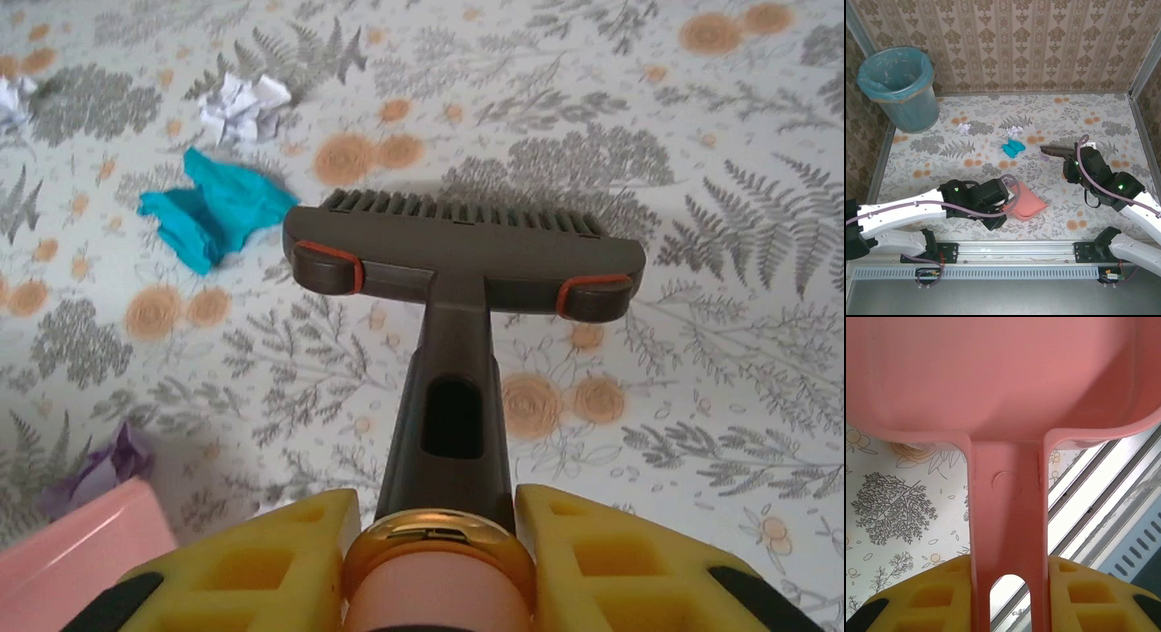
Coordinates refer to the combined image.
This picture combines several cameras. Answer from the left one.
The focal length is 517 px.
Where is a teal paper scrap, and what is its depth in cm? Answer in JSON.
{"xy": [214, 214], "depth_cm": 36.1}
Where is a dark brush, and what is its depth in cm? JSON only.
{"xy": [464, 257], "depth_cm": 18.5}
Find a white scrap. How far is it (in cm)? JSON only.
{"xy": [244, 105], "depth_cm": 37.1}
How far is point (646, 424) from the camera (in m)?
0.284
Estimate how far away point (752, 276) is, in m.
0.304
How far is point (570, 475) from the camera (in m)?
0.280
